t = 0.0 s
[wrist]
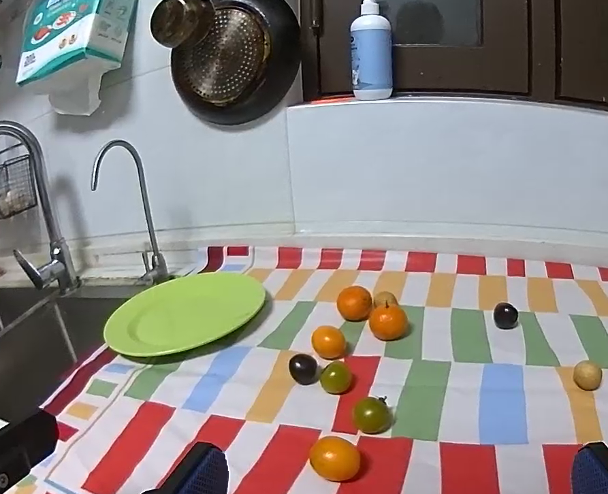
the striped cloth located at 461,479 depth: 9 inches
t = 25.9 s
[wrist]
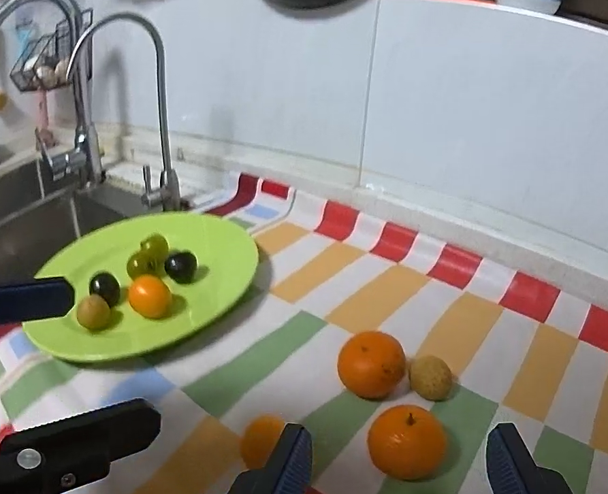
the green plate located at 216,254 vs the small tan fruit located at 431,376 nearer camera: The small tan fruit
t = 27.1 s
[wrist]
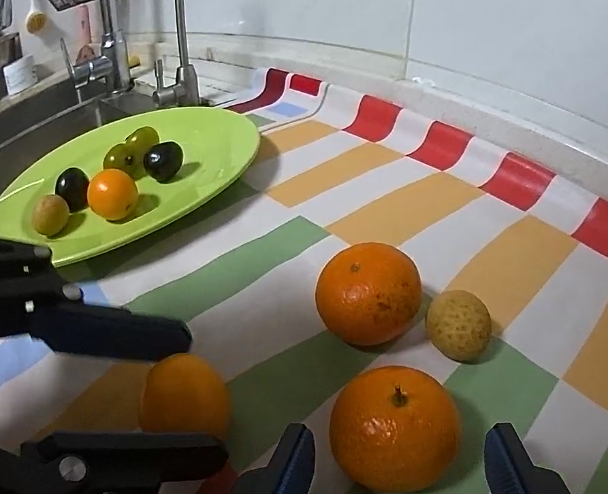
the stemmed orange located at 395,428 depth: 4 inches
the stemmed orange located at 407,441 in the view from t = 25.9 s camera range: 7 inches
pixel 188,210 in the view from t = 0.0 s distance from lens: 29 inches
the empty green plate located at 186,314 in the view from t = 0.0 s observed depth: 21 inches
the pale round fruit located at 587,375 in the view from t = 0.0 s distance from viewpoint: 11 inches
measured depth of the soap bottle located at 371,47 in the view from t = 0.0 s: 22 inches
